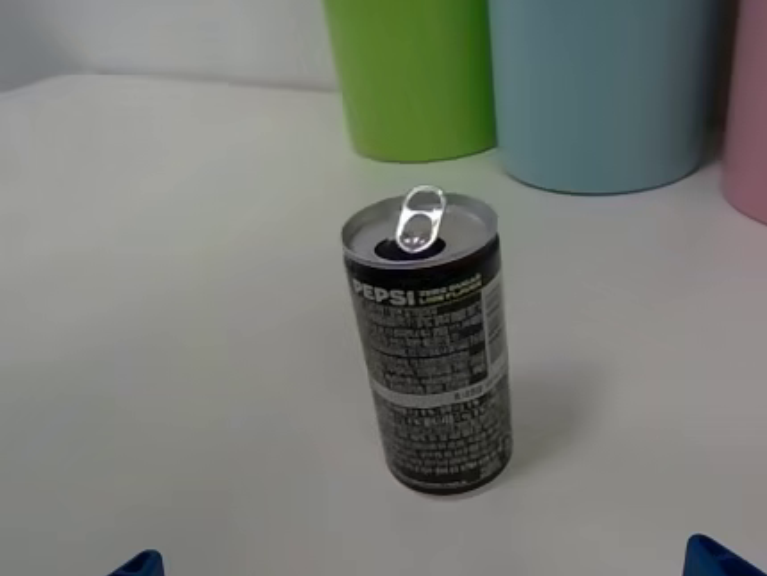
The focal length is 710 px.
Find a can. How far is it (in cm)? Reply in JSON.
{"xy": [427, 286], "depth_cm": 21.5}
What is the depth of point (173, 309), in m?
0.417
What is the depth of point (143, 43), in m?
0.899
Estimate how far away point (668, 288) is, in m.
0.369
